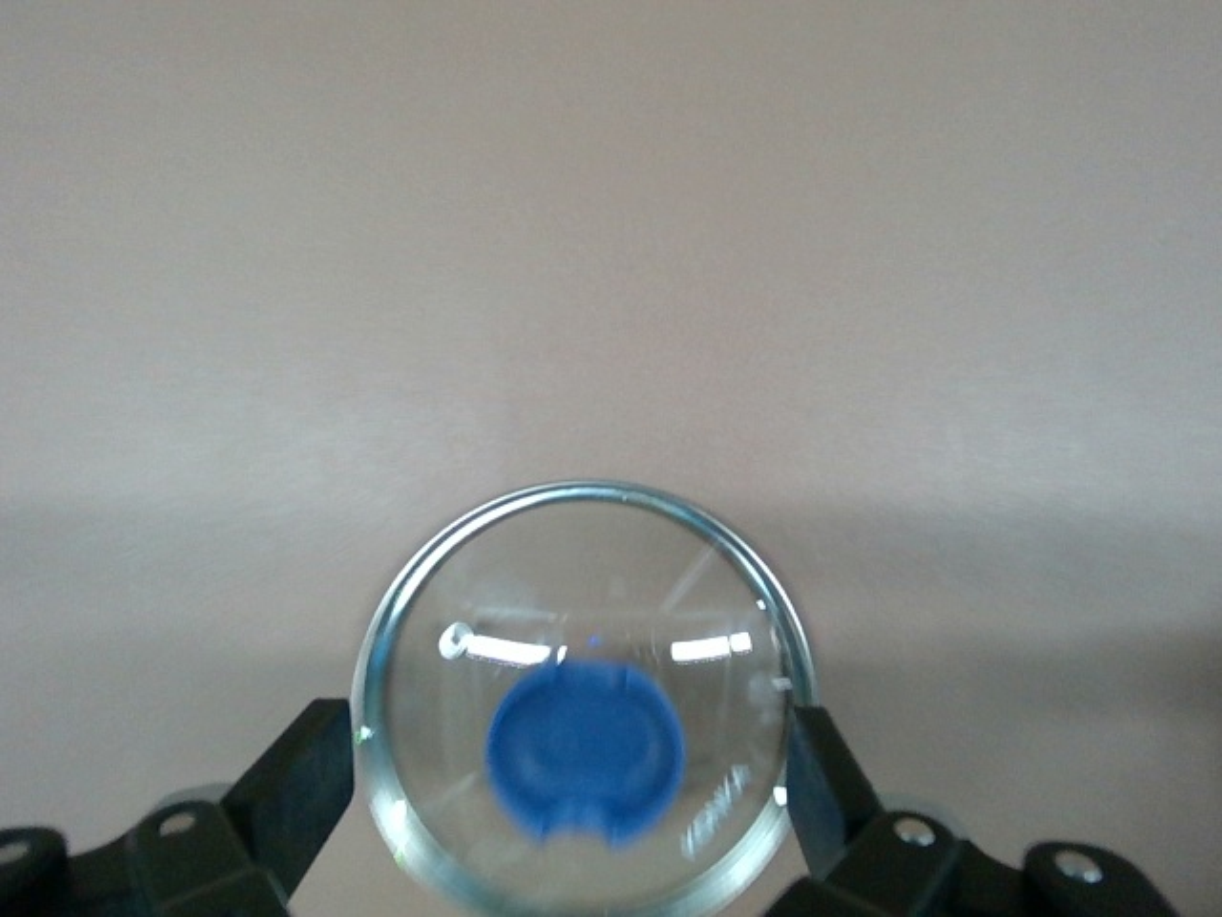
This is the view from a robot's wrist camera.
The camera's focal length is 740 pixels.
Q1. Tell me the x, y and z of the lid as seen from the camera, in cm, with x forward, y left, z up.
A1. (28.6, -0.5, -4.1)

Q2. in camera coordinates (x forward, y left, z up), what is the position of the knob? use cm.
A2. (23.0, 1.0, -8.8)

